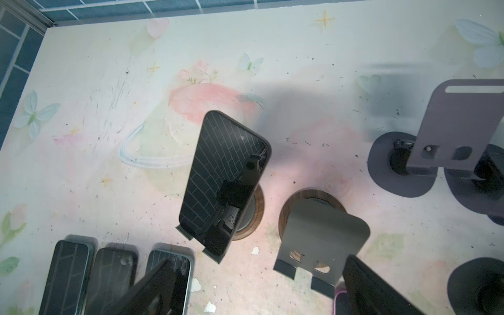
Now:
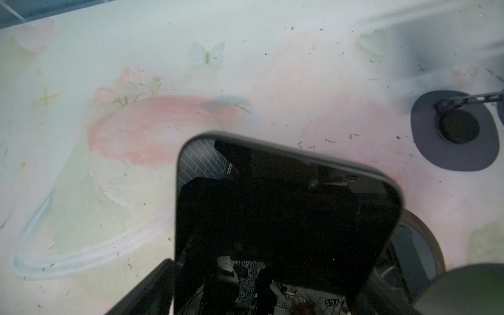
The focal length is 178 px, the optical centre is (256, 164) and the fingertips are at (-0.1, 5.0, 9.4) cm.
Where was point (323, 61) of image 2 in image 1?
[325, 88]
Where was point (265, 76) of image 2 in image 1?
[281, 88]
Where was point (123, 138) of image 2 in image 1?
[187, 103]
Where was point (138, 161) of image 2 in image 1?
[191, 119]
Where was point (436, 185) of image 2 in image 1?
[369, 196]
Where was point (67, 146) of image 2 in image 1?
[157, 99]
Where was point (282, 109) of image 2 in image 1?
[285, 113]
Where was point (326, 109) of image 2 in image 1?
[314, 121]
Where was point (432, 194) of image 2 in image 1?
[364, 200]
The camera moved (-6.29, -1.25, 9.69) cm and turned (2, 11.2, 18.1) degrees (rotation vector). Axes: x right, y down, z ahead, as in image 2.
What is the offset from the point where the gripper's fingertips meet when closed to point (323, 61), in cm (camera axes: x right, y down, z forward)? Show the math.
Match in image 1: (325, 88)
Lens distortion: small
Without the rotation = (325, 88) rotated by (-2, -11.2, -18.1) degrees = (263, 87)
Disparity in x = 263 − 323 = -60 px
Pixels from centre = 263 − 256 = 7 px
Depth = (focal length × move right − pixels from centre × move ahead) ÷ disparity = (178 × (-6.29) − 7 × 9.69) ÷ (-60) = (-1119.62 − 67.83) ÷ (-60) = -1187.45 ÷ (-60) = 19.8 cm
Right of the camera ≈ 7.5 cm
Down from the camera ≈ -10.8 cm
From the fingertips = (right, down, depth) − fingertips = (7.5, -10.8, 19.8) − (-0.1, 5.0, 9.4) = (7.6, -15.8, 10.4) cm
If I closed now, would that point be between the fingertips? no
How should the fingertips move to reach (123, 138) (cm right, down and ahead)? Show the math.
Match in image 1: (187, 103)
Lens distortion: small
Without the rotation = (187, 103) rotated by (-2, -11.2, -18.1) degrees = (128, 136)
Disparity in x = 128 − 123 = 5 px, too small to triangulate
Depth by eye ≈ 19.6 cm
Right of the camera ≈ -14.7 cm
Down from the camera ≈ -2.7 cm
From the fingertips = (right, down, depth) − fingertips = (-14.7, -2.7, 19.6) − (-0.1, 5.0, 9.4) = (-14.6, -7.7, 10.2) cm
If I closed now, would that point be between the fingertips? no
